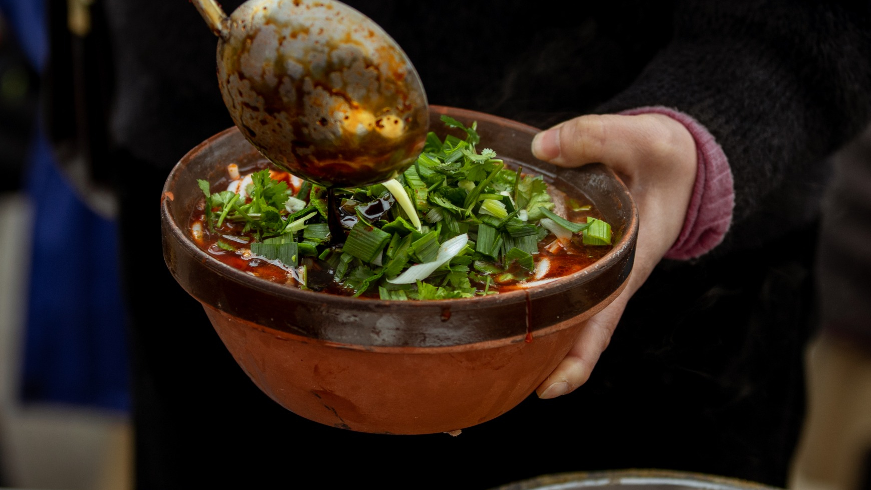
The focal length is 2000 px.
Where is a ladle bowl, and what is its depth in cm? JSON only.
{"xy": [321, 90], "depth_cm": 72.0}
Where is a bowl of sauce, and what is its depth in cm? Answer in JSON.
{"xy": [383, 284], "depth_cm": 72.9}
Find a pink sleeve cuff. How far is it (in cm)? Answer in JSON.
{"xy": [704, 190], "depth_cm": 83.2}
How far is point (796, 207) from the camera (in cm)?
98.5
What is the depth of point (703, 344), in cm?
98.5
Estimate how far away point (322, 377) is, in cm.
72.5
